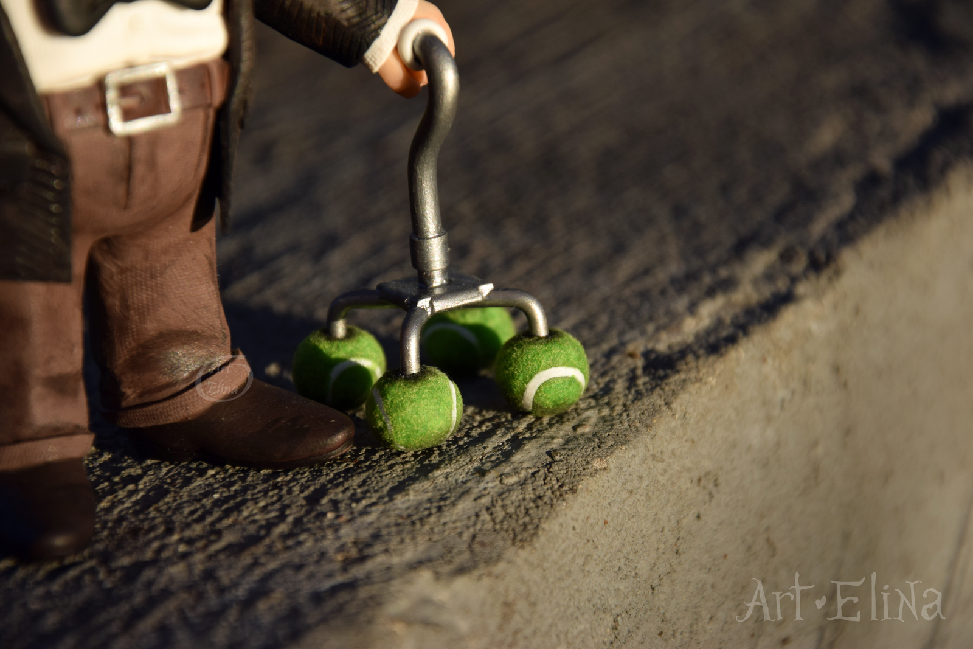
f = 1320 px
Question: What's the camera's distance to the metal shaft in inches? Format: JSON
Answer: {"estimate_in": 7.5}

Question: What is the depth value of the boot sole at column 216, row 459 in inches? Format: JSON
Answer: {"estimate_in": 7.6}

Question: Is the trouser cuff at column 190, row 396 more than 10 in from where the picture was taken? Format: JSON
Answer: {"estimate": false}

Question: depth from camera for the silver belt buckle
(Unit: inches) Format: JSON
Answer: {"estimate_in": 6.6}

